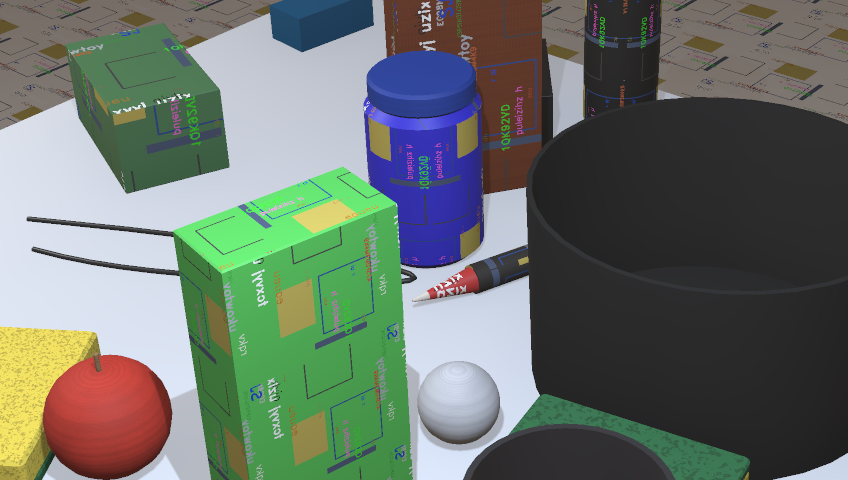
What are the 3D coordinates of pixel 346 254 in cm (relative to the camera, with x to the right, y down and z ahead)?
(-3.2, 0.6, 60.2)

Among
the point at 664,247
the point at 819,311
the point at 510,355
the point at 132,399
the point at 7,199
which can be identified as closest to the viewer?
the point at 819,311

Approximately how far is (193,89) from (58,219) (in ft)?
0.411

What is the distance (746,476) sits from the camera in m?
0.685

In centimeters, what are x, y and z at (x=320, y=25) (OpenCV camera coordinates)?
(-8.4, -17.4, 117.6)

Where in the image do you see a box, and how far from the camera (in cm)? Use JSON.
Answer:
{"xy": [148, 107], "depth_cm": 96.5}

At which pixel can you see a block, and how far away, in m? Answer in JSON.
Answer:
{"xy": [318, 21], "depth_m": 1.173}

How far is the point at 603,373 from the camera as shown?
0.715 metres

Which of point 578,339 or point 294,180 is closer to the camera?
point 578,339

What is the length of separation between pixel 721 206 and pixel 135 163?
15.46 inches

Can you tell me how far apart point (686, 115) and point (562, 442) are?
0.917 ft

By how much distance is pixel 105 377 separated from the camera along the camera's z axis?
2.351 feet

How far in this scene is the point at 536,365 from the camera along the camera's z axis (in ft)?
2.559

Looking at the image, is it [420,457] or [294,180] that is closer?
[420,457]

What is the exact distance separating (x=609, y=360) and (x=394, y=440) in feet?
0.380

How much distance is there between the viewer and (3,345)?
80.2 centimetres

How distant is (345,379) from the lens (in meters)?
0.633

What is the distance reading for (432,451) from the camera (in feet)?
2.458

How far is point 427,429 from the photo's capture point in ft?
2.447
